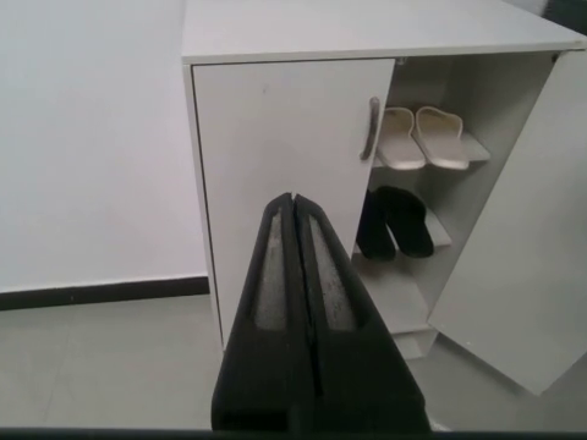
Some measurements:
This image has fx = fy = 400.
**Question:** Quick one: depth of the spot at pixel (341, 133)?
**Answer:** Roughly 0.558 m from the viewpoint.

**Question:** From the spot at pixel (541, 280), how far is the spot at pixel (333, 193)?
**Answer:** Estimated: 0.416 m.

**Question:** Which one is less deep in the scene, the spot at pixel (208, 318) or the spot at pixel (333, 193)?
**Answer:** Should be the spot at pixel (333, 193).

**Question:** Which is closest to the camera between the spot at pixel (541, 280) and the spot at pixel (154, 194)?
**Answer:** The spot at pixel (541, 280), by the look of it.

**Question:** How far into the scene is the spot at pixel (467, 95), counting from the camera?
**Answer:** I'd estimate 0.796 m.

